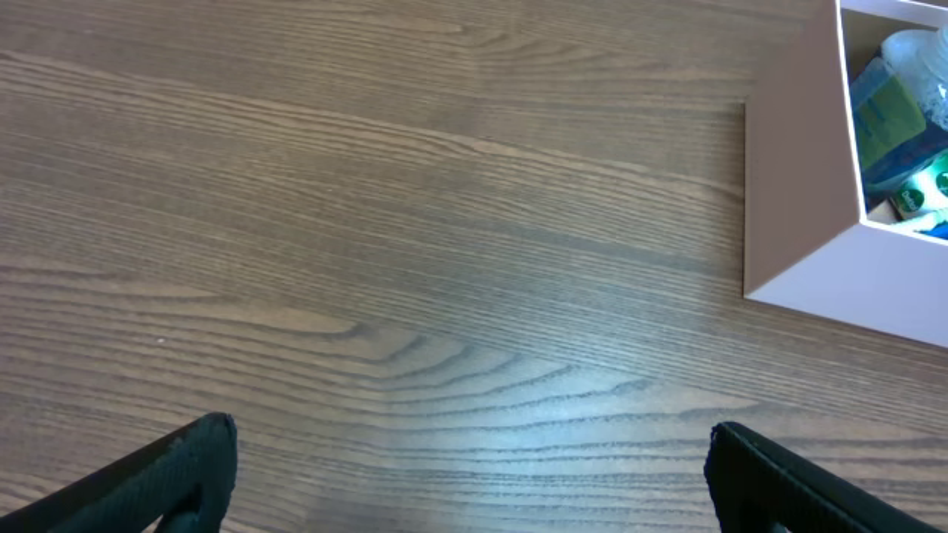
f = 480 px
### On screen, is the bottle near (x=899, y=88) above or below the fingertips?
In the image, the bottle near (x=899, y=88) is above the fingertips.

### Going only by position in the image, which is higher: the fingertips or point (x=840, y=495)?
In the image, the fingertips appear higher than point (x=840, y=495).

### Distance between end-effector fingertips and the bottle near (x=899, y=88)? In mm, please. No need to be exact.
Measured at the fingertips, my distance to the bottle near (x=899, y=88) is 347 millimetres.

